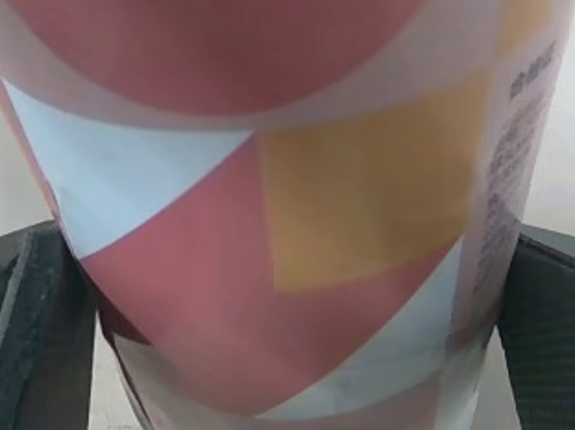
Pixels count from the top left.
Query: Roughly how far is the tube located at [269, 98] from point [448, 327] in the actual scene?
Result: 1.4 inches.
Query: Roughly how far is point [570, 246] from point [220, 331] in the actual scene?
Result: 1.6 inches.
Query: Roughly how far is point [494, 285] from point [56, 322] in the actual scene?
Result: 1.8 inches.
